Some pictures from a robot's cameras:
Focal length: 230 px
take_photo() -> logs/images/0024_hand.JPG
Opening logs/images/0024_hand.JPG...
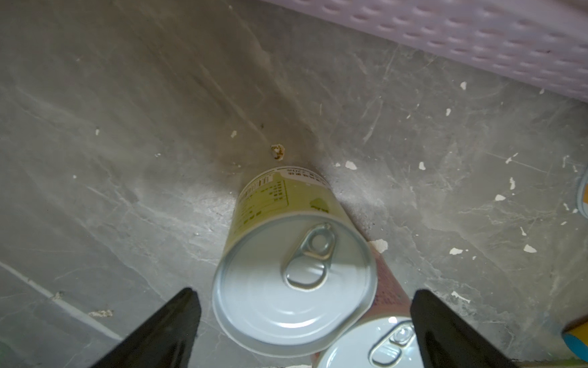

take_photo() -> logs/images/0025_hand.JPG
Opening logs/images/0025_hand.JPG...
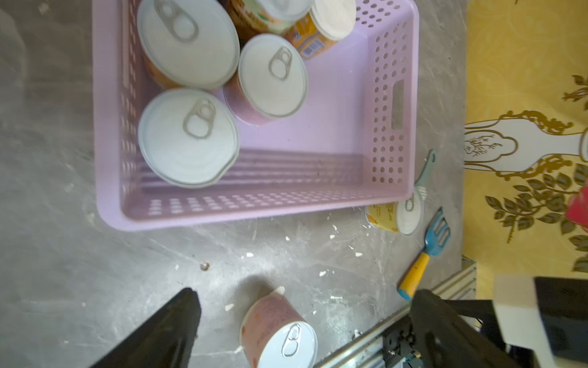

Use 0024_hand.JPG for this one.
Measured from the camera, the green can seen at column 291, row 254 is 3.9 inches away.
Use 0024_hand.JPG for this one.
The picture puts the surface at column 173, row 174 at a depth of 5.6 inches.
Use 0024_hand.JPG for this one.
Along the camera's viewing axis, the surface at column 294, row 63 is 5.1 inches out.
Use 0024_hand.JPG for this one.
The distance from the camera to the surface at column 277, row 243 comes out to 3.8 inches.
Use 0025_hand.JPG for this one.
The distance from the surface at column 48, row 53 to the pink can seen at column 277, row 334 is 12.4 inches.
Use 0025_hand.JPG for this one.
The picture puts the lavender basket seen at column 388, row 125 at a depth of 13.3 inches.
